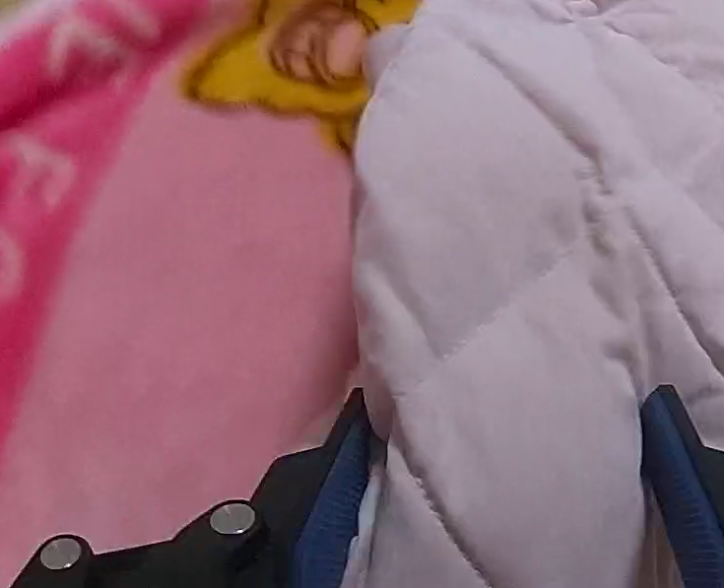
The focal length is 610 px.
Relative to the camera, the spot at 538,569 sits at a depth of 90 millimetres.
Relative to the camera, the spot at 450,558 sits at a depth of 91 millimetres.
Relative to the camera, the spot at 616,566 sits at a depth of 91 millimetres.
Relative to the camera, the spot at 332,236 sits at a depth of 229 millimetres.
Relative to the camera, the spot at 418,368 sits at a depth of 104 millimetres.
Relative to the camera, the spot at 323,551 sits at a depth of 83 millimetres.
The distance between the camera and the spot at 333,385 comes out to 189 millimetres.
